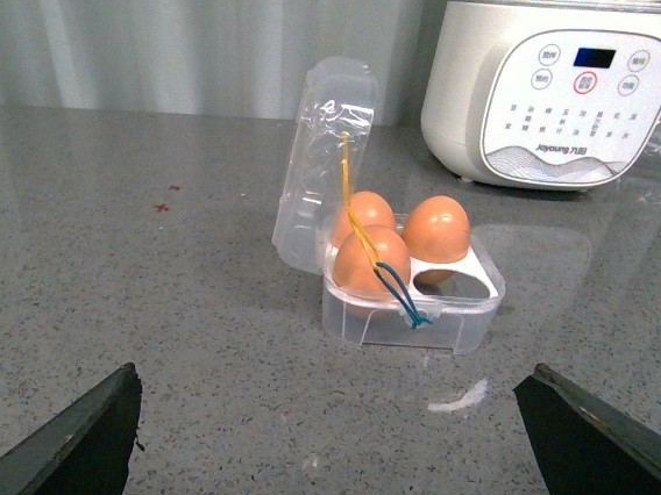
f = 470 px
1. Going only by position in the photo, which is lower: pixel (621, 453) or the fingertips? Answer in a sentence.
Pixel (621, 453) is lower in the photo.
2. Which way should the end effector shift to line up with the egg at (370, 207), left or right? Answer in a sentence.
Aligning the TCP with the egg at (370, 207) requires a shift to the right.
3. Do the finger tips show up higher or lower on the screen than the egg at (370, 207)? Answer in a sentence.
The finger tips are lower in the image.
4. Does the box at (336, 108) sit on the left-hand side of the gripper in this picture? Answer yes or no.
No.
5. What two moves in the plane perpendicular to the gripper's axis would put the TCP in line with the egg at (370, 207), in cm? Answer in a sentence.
It's 4.1 cm to the right and 3.1 cm down in the gripper's frame.
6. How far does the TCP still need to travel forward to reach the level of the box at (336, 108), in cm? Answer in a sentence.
Ignoring sideways offset, the box at (336, 108) is ahead of the fingertips along the gripper's pointing direction by 13.3 cm.
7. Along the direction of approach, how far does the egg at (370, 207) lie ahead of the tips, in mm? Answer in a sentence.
In the gripper's forward direction, the gap from the tips to the egg at (370, 207) measures 190 mm.
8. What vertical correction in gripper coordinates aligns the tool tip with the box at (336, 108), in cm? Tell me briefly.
It's 3.5 cm up.
